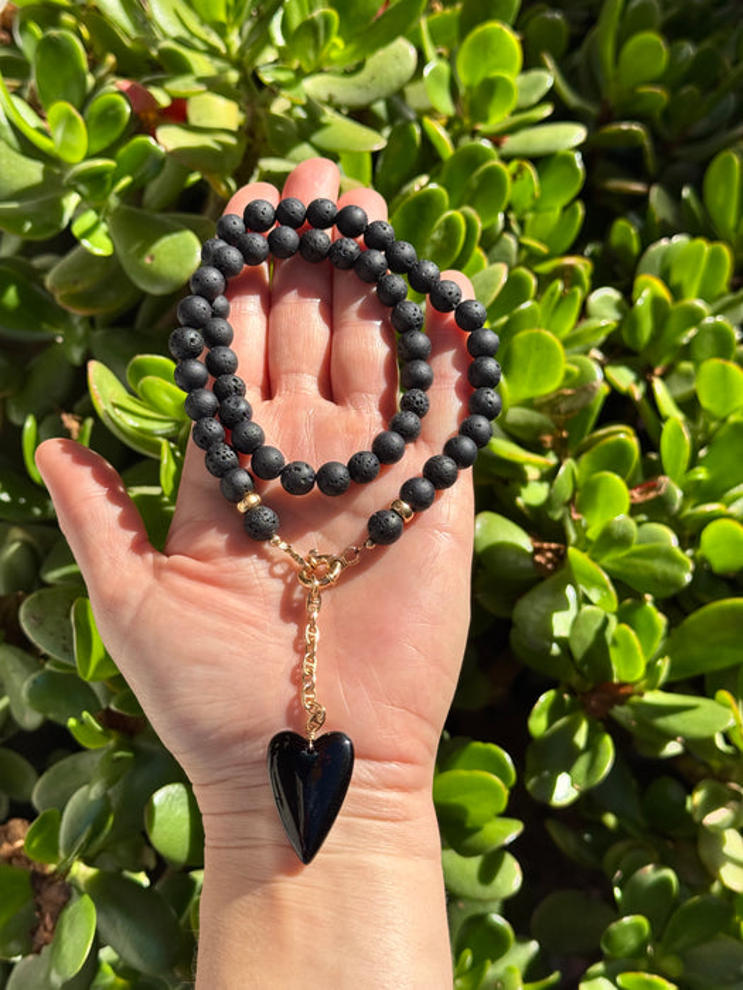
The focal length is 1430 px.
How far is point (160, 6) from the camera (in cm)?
51.7
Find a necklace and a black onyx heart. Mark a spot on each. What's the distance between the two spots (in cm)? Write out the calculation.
Necklace: at (237, 436), depth ≈ 50.4 cm
Black onyx heart: at (309, 785), depth ≈ 46.4 cm
Gap across the image ≈ 11.8 cm
Depth gap = 50.4 − 46.4 = 4.0 cm
Straight-line distance = √(gap across the image² + depth gap²) = √(11.8² + 4.0²) = 12.5 cm
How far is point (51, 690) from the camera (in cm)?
51.9
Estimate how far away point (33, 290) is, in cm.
55.5
